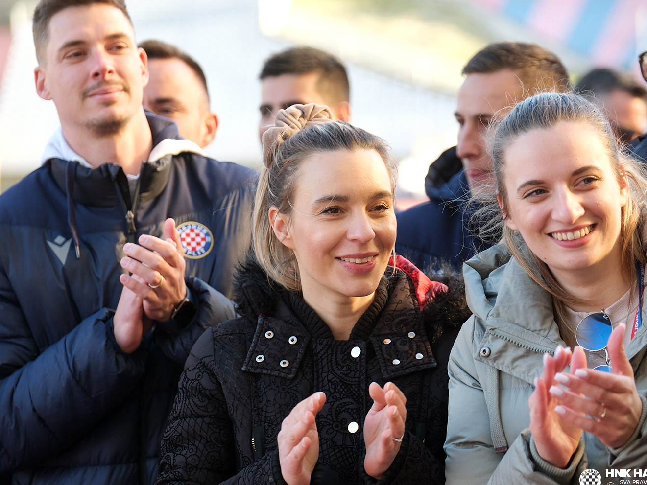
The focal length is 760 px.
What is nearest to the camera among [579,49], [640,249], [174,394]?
[640,249]

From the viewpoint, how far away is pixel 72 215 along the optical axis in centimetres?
273

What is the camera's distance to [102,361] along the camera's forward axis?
7.90ft

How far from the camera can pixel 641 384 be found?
1.87 m

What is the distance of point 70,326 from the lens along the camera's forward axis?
104 inches

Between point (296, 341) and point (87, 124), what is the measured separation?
1.40 metres

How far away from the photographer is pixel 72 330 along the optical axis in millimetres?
2616

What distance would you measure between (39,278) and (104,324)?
0.34 m

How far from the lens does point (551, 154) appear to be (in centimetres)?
203

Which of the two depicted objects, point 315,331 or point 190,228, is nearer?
point 315,331

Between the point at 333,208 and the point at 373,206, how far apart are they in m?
0.12

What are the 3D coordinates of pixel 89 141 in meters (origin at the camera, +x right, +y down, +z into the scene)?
(-0.93, -0.40, 3.06)

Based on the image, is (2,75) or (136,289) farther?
(2,75)

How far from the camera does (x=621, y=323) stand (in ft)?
6.51

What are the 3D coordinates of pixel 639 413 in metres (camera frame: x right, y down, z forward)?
(0.69, 0.37, 1.63)

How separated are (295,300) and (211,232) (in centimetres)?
71

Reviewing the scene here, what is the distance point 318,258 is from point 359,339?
0.26 meters

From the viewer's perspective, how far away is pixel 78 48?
3.07 meters

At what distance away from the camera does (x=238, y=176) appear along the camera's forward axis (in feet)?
10.1

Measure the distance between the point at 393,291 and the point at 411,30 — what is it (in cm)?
3108

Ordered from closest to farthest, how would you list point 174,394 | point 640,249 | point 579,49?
point 640,249 < point 174,394 < point 579,49

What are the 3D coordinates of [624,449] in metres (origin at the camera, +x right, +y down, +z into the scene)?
(0.66, 0.45, 1.64)

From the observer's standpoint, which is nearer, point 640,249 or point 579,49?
point 640,249
